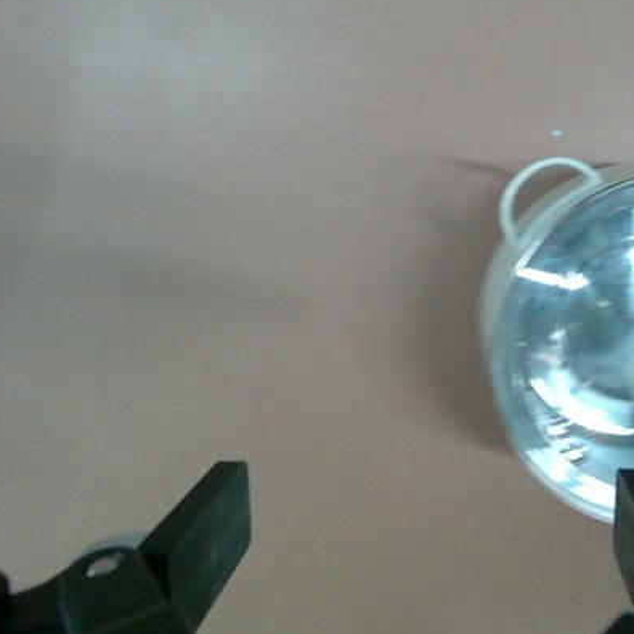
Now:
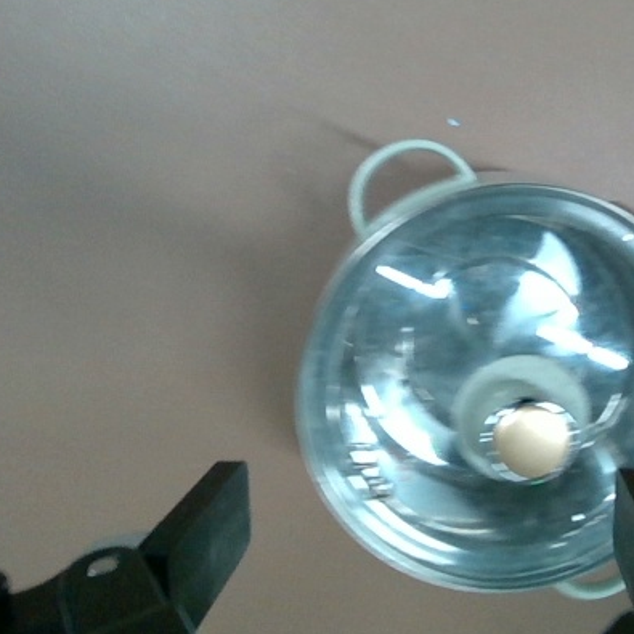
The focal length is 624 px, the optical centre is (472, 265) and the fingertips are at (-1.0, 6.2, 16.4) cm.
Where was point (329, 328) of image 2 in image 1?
[506, 336]
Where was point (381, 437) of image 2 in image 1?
[567, 424]
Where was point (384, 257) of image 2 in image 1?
[537, 265]
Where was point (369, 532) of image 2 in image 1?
[586, 502]
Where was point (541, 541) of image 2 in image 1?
out of view
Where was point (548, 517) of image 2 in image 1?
out of view
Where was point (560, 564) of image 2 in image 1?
out of view
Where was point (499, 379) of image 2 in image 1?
out of view
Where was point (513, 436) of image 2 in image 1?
out of view
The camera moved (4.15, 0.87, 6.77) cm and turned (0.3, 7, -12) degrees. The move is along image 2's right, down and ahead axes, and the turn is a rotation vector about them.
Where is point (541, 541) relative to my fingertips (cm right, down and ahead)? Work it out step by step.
In image 1: out of view, so can't triangulate
Depth ≈ 38.7 cm
Right of the camera ≈ 4.3 cm
Down from the camera ≈ 17.3 cm
Offset = (right, down, depth) - fingertips = (4.3, 17.3, 38.7) - (-1.0, 6.2, 16.4) = (5.3, 11.1, 22.3) cm
Is that point where the fingertips would close? no
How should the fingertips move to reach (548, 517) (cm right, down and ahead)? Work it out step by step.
In image 1: out of view, so can't triangulate
Depth ≈ 39.1 cm
Right of the camera = (x - centre x) * depth / focal length = (548 - 472) * 39.1 / 624 = 4.8 cm
Down from the camera = (y - centre y) * depth / focal length = (517 - 265) * 39.1 / 624 = 15.8 cm
Offset = (right, down, depth) - fingertips = (4.8, 15.8, 39.1) - (-1.0, 6.2, 16.4) = (5.8, 9.6, 22.7) cm
Is that point where the fingertips would close? no
